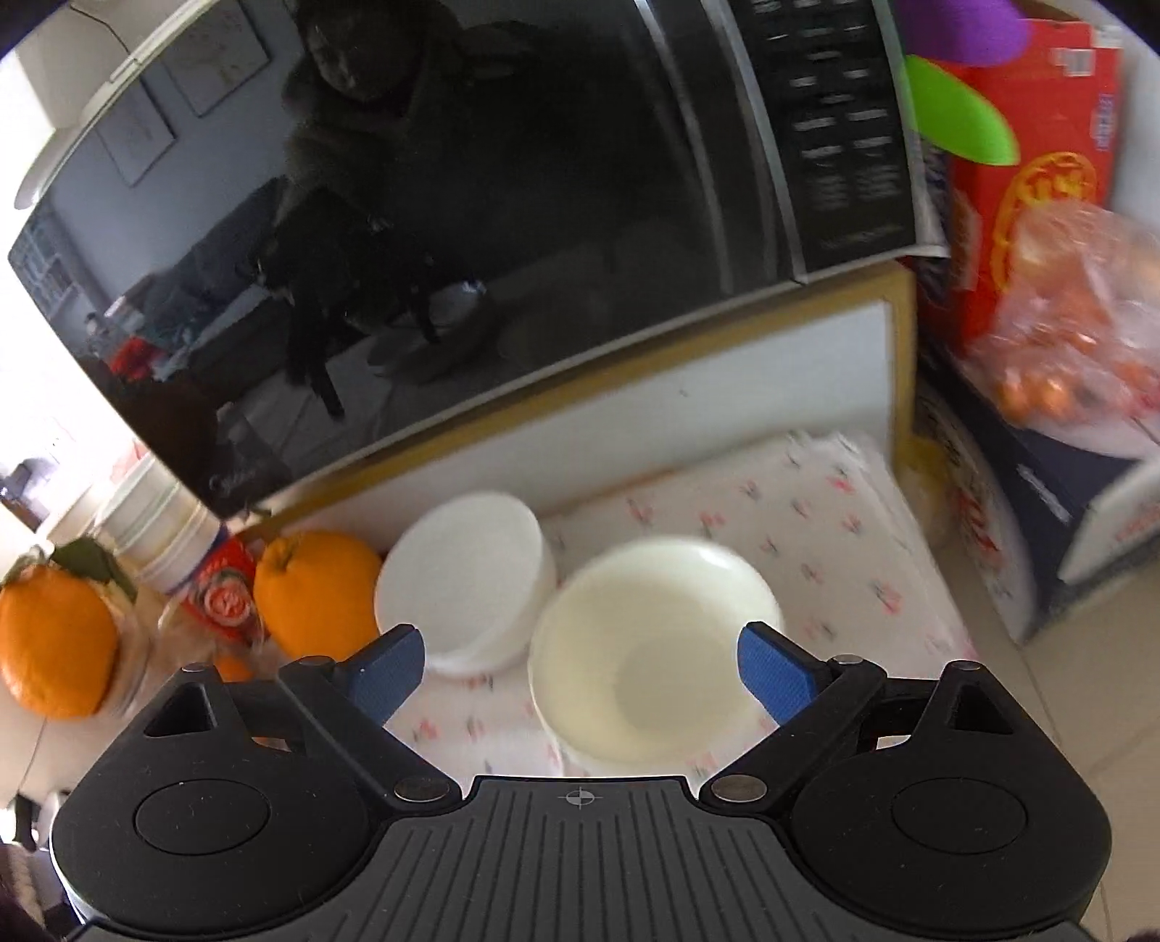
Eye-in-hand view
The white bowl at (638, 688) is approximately 0.115 m in width.
